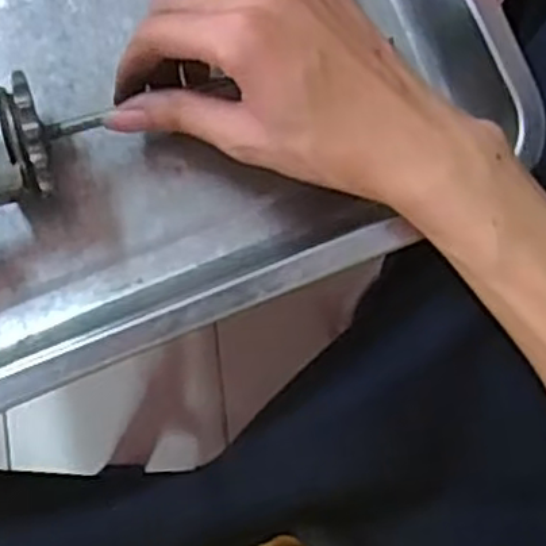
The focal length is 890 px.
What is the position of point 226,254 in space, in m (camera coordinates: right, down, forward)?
(-0.022, -0.009, 0.414)

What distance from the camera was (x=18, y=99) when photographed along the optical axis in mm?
360

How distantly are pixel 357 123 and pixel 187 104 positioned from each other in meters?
0.077

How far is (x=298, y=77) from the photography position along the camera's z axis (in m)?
0.336

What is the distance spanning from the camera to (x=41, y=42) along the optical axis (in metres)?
0.416

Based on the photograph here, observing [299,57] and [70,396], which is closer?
[299,57]

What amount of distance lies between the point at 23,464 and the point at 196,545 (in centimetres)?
42.7

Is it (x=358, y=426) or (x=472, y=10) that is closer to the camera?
(x=472, y=10)

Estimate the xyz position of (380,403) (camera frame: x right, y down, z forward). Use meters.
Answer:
(0.050, 0.061, 0.427)

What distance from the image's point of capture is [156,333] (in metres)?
0.371

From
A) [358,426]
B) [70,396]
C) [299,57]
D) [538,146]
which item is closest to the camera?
[299,57]

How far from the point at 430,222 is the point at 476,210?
1.8 centimetres

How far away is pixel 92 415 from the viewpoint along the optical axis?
0.811 metres

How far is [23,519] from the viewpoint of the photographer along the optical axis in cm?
41.3

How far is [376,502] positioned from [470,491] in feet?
0.147

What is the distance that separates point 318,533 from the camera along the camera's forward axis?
0.440 metres

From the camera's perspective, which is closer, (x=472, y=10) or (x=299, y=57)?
(x=299, y=57)

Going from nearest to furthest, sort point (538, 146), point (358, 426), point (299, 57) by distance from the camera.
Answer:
point (299, 57) < point (538, 146) < point (358, 426)

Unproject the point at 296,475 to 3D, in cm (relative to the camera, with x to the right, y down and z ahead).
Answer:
(1.1, 9.7, 43.6)

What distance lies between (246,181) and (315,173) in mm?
70

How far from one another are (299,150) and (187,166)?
8.2 cm

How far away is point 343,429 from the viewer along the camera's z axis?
0.432 metres

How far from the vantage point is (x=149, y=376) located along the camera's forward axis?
0.827m
